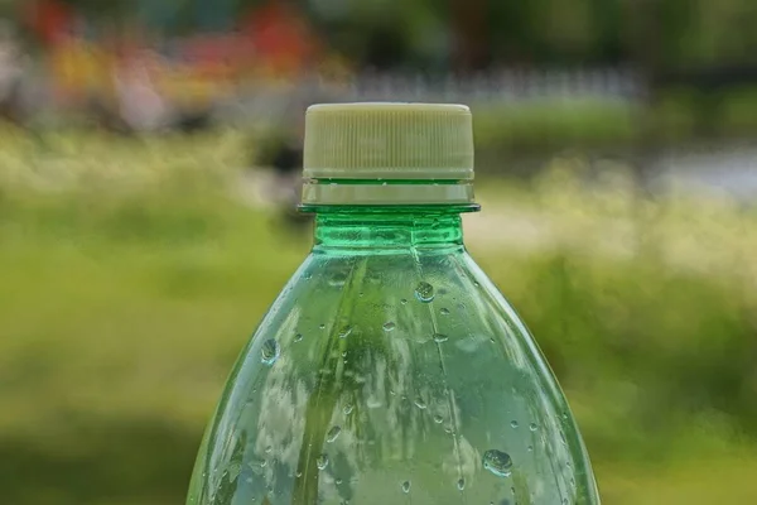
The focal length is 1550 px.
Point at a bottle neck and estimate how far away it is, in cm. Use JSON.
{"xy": [389, 229], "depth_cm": 28.2}
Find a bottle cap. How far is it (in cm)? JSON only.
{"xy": [387, 154], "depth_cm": 26.6}
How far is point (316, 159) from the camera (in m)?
0.272
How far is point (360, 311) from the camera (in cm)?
28.3
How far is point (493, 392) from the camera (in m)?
0.281
